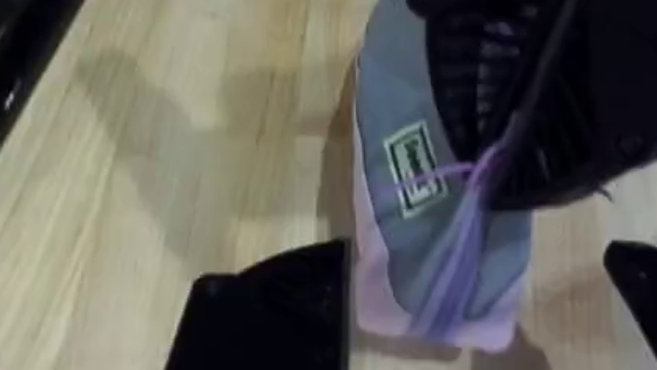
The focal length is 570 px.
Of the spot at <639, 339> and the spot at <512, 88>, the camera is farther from the spot at <639, 339>.
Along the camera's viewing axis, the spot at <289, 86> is 34.0 centimeters out.
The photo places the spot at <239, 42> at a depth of 34.9 centimeters.
